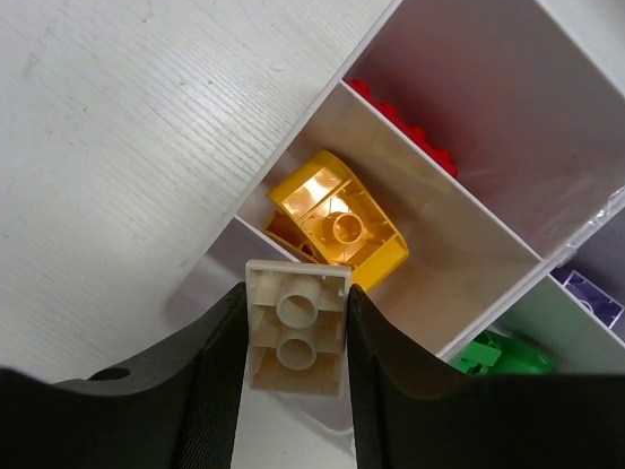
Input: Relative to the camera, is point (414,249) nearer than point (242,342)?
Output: nope
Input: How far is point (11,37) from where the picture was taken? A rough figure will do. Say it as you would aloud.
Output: eight inches
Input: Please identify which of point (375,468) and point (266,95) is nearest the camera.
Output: point (375,468)
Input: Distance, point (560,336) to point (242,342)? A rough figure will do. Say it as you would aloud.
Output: six inches
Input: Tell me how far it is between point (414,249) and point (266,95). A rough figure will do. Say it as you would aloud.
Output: four inches
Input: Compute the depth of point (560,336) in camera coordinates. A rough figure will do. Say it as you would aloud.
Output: eight inches
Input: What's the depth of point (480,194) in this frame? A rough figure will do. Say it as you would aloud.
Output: eight inches
